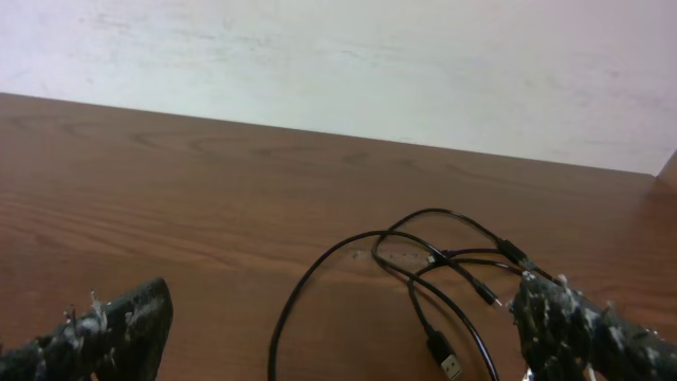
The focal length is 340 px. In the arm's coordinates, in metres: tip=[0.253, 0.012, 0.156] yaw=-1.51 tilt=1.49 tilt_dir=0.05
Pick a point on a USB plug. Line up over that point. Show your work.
USB plug: at (447, 363)
Where the gripper would land: below the picture
Offset right in the picture ≈ 0.095 m
Offset up in the picture ≈ 0.092 m
Picture right, in the arm's axes = (cos(yaw), sin(yaw)) = (cos(-1.51), sin(-1.51)) = (0.061, -0.998)
Picture up, in the arm's axes = (-sin(yaw), cos(yaw)) = (0.998, 0.061)
Move = offset right × picture right + offset up × picture up = 0.095 × (0.061, -0.998) + 0.092 × (0.998, 0.061) = (0.098, -0.089) m
Goal = tip + move = (0.253, 0.012) + (0.098, -0.089) = (0.351, -0.077) m
Distance to move = √(0.098² + (-0.089)²) = 0.132 m
Lined up to begin with (within 0.02 m)? 0.132 ≥ 0.02, so no
